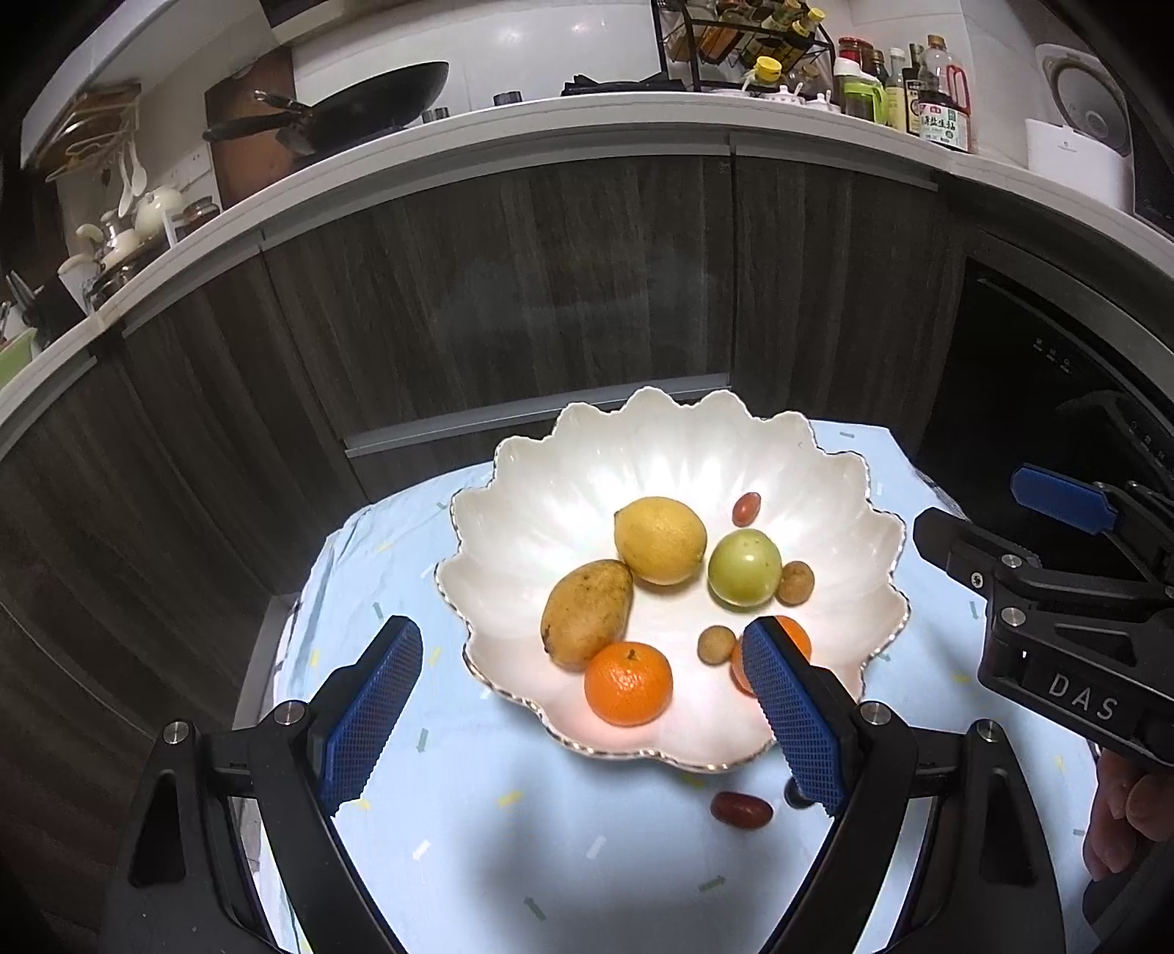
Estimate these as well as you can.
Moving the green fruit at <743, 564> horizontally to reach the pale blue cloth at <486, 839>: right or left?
left

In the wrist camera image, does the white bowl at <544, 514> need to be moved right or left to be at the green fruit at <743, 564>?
right

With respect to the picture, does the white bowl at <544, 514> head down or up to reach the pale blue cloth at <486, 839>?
down

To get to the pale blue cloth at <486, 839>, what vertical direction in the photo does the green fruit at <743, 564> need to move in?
down

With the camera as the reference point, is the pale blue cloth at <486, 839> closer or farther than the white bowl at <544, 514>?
closer

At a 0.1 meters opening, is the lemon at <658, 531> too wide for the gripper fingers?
nope

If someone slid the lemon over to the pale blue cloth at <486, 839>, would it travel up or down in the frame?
down

